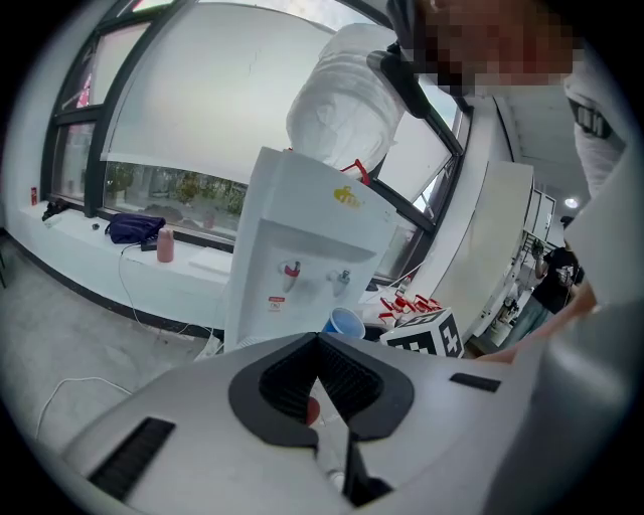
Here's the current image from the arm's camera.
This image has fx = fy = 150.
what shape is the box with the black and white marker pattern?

It's roughly a cube with flat square faces.

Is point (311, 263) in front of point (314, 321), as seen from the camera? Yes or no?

Yes

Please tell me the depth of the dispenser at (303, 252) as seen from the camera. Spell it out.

Two hundred eighty-one millimetres

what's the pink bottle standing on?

the white window ledge

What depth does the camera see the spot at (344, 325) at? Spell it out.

Two hundred eighty-one millimetres

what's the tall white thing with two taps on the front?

a water dispenser

